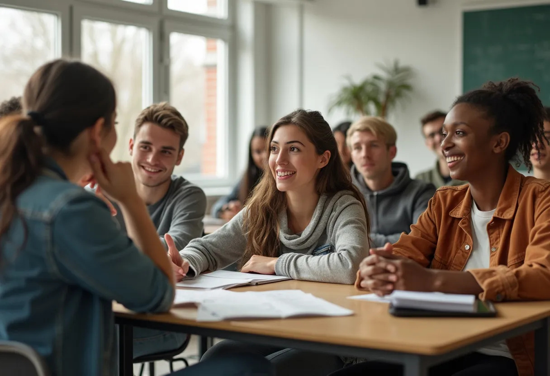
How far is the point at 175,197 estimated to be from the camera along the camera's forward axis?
113 inches

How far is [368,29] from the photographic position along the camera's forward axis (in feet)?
20.7

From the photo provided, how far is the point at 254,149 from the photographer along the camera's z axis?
517 cm

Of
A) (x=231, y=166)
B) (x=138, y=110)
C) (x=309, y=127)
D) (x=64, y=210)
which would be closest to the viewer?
(x=64, y=210)

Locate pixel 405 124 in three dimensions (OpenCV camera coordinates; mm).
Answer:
(1181, -573, 6133)

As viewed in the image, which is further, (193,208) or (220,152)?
(220,152)

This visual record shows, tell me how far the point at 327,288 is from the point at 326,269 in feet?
0.38

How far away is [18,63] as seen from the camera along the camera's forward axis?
4637 mm

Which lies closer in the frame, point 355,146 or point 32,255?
point 32,255

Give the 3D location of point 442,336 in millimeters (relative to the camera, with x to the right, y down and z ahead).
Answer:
(343, 305, 1386)

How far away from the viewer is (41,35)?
15.6 ft

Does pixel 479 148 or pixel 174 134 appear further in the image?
pixel 174 134

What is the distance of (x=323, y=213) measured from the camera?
2.39 m

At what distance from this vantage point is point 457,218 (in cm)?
211

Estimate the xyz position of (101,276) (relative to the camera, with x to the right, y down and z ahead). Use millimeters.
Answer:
(-359, 184, 1402)

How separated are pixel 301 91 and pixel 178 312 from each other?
5.24m

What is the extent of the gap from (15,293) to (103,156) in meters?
0.37

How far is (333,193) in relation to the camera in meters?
2.48

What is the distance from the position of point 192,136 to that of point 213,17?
3.63 feet

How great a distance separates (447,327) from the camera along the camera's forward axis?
147 centimetres

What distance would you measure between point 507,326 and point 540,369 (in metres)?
0.28

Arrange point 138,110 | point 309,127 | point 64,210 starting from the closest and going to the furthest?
1. point 64,210
2. point 309,127
3. point 138,110

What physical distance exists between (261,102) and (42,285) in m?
5.33
